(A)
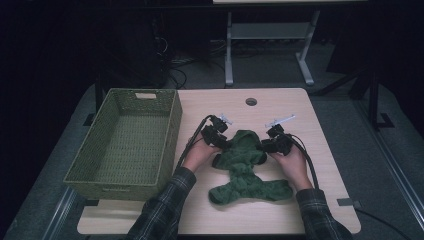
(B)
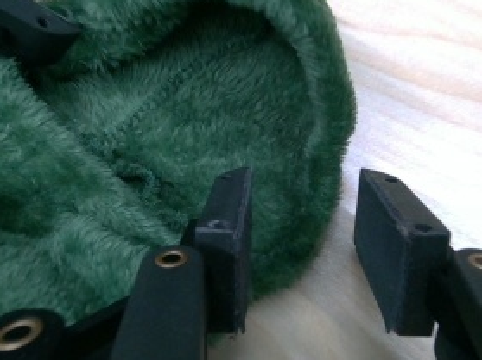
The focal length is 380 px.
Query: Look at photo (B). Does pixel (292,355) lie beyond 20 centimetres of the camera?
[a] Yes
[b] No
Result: b
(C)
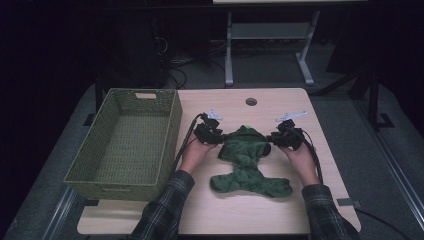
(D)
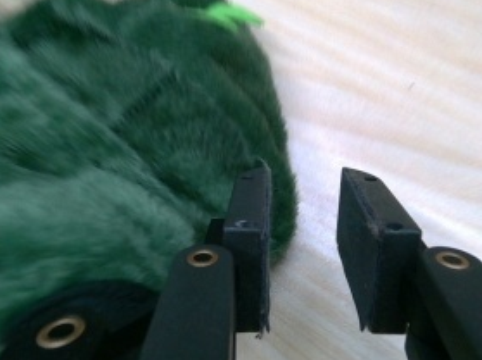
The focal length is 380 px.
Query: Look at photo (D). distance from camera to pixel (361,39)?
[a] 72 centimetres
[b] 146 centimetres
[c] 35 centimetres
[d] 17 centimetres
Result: d
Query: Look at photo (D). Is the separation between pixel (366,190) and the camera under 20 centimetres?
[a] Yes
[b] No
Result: a
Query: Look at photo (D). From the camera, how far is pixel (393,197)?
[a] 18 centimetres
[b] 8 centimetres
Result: b
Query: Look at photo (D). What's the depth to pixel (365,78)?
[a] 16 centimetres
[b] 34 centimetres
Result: a
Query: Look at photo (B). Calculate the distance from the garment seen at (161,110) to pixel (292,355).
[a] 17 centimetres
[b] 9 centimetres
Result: b
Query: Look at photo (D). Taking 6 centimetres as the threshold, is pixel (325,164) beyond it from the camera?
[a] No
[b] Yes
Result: b
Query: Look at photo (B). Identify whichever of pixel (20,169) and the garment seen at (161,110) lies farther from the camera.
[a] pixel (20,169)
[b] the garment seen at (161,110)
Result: b
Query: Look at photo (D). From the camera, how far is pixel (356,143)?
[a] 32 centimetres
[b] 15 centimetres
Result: b
